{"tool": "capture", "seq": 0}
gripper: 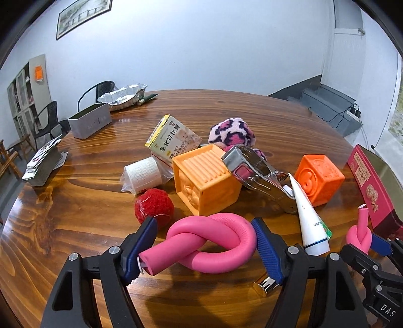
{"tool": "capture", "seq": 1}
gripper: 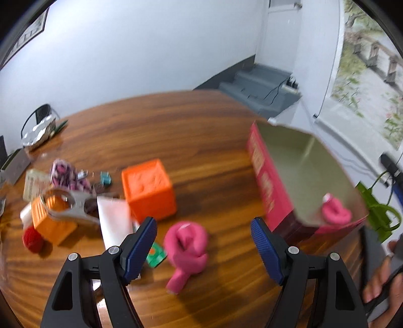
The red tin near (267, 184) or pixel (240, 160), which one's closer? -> The red tin near (267, 184)
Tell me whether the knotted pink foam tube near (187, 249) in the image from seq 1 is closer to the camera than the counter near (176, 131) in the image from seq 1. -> Yes
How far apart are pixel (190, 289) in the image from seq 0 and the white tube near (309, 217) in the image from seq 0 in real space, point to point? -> About 13.2cm
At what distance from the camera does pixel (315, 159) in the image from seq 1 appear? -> About 28.1cm
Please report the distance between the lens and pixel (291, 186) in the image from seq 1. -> About 25.2cm
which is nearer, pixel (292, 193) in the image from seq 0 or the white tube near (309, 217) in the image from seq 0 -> The white tube near (309, 217) in the image from seq 0
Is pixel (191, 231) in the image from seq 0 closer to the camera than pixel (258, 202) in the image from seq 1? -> Yes
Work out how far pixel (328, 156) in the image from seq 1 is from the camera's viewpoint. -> About 23.8cm
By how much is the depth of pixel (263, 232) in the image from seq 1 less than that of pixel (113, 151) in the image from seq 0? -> 16.6cm
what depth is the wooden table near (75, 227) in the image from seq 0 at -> About 13.8cm
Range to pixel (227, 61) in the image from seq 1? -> About 149.7cm
